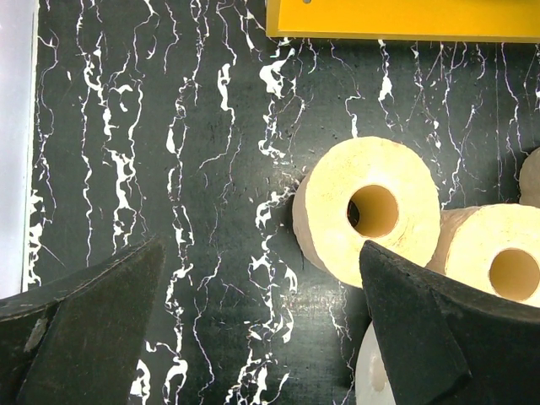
Query: If the loose-sheet roll @ (488,248) and the tan roll @ (372,172) traded places, would the loose-sheet roll @ (488,248) end up to the left or right of the tan roll @ (372,172)? Format: JSON
Result: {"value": "left"}
Query: After swapping the tan roll @ (372,172) with the loose-sheet roll @ (488,248), is the tan roll @ (372,172) on the right or left side of the loose-sheet roll @ (488,248), as seen by the camera? Format: JSON
Result: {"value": "right"}
